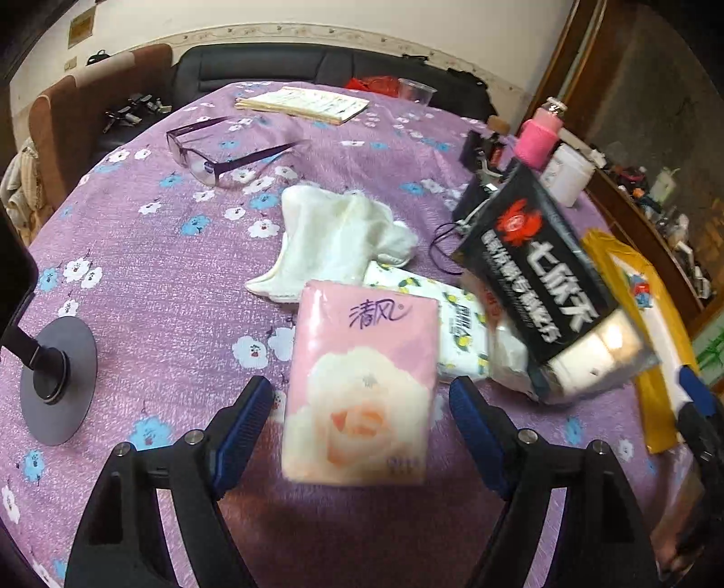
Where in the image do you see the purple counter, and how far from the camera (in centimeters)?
(150,253), 14.6 centimeters

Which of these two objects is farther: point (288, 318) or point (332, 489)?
point (288, 318)

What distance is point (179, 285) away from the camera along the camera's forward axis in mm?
140

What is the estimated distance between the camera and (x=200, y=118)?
0.286 m

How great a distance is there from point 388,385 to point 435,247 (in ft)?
0.487

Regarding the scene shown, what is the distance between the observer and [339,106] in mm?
403

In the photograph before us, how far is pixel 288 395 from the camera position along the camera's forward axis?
0.094 meters

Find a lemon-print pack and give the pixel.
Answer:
(462, 330)

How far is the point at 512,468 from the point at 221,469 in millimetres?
83

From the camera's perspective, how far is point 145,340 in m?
0.114

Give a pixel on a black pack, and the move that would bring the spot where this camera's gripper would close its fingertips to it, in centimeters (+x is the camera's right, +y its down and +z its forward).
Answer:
[539,276], offset (8.6, -4.8, -1.7)

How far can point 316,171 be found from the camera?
9.47 inches

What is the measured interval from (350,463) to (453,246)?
0.613 ft

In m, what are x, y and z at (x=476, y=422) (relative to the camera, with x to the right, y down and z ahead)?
(0.040, 0.041, 0.085)

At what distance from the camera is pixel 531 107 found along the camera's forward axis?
113.7 centimetres

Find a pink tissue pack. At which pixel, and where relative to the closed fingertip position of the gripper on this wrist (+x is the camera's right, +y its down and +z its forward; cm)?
(362,385), offset (0.1, -0.7, -3.7)

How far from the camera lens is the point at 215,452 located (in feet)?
0.211

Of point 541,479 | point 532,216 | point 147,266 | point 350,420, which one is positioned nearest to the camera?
point 541,479

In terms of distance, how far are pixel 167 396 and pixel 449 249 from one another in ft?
0.713

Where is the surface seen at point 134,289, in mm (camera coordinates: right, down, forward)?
(-139, -9, 129)

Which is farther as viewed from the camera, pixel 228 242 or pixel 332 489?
pixel 228 242

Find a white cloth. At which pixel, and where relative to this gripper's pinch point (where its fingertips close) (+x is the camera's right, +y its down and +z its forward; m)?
[335, 235], offset (-0.014, -0.074, 0.024)
